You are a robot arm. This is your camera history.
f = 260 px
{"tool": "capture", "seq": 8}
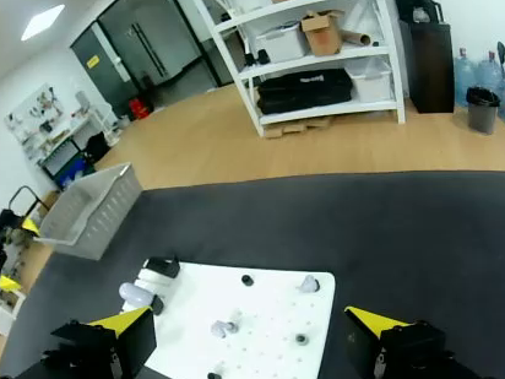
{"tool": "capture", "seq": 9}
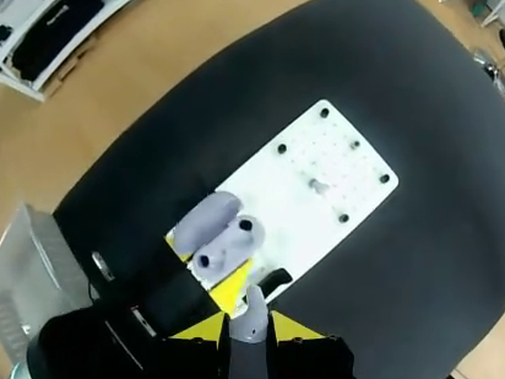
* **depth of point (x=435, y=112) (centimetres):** 32.9
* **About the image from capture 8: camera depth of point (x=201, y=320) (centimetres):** 27.9
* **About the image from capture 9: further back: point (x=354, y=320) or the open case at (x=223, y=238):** point (x=354, y=320)
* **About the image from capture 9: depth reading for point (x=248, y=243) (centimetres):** 15.0
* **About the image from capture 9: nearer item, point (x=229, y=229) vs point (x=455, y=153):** point (x=229, y=229)
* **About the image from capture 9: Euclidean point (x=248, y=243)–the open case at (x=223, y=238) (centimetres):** 1.6
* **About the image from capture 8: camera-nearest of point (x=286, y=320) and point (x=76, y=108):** point (x=286, y=320)
